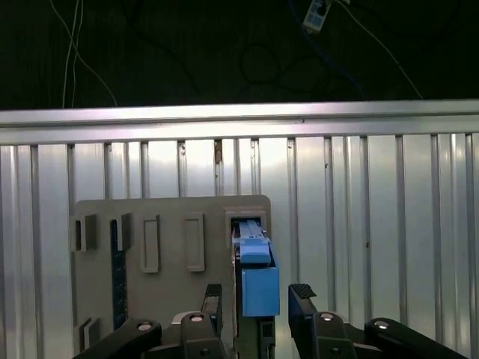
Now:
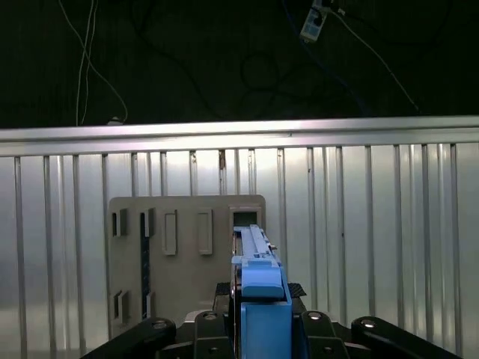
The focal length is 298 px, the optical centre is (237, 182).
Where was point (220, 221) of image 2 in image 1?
[215, 230]
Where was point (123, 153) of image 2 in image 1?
[94, 143]
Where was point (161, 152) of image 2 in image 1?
[141, 142]
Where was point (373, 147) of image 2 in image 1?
[405, 137]
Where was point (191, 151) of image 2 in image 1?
[179, 141]
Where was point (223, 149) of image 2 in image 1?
[219, 139]
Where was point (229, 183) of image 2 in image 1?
[227, 182]
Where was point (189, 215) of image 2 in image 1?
[176, 222]
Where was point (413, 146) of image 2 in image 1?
[455, 135]
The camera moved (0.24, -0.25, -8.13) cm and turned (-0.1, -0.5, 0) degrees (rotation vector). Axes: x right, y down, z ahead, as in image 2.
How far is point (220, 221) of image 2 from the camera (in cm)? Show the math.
Same point in image 1: (215, 230)
Lens distortion: small
With the camera's turn undone = (215, 230) rotated by (0.1, 0.5, 0) degrees = (218, 229)
Parallax in y = 229 - 221 = 8 px, too small to triangulate
Depth by eye: about 39.2 cm
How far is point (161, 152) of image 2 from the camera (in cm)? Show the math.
Same point in image 1: (141, 142)
Lens distortion: small
With the camera's turn undone = (141, 142) rotated by (0.1, 0.5, 0) degrees = (144, 142)
Parallax in x = 144 - 161 = -17 px
Pixels from centre = 144 - 237 = -93 px
Depth = (focal length * move right - pixels from centre * move ahead) / parallax = (298 * 0.24 - (-93) * (-8.13)) / (-17) = (71.52 - 756.09) / (-17) = -684.57 / (-17) = 40.3 cm
